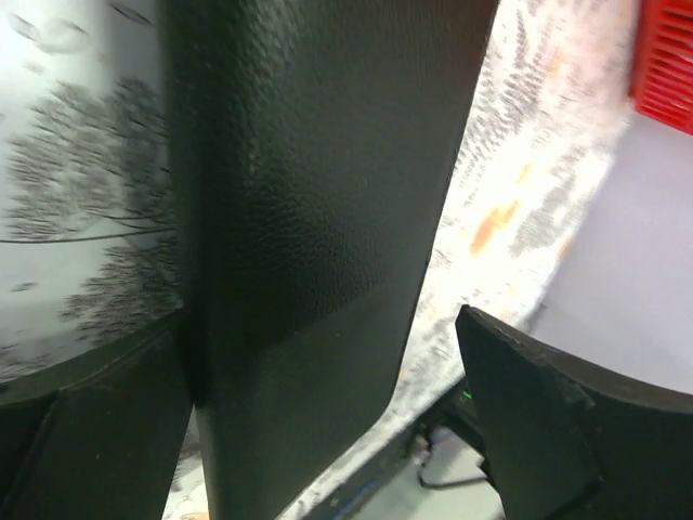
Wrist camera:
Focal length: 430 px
### The red basket near (663, 73), relative to the gripper: left side or right side?
Right.

### Find the depth of the red basket near (663, 73). Use m.
0.380 meters.

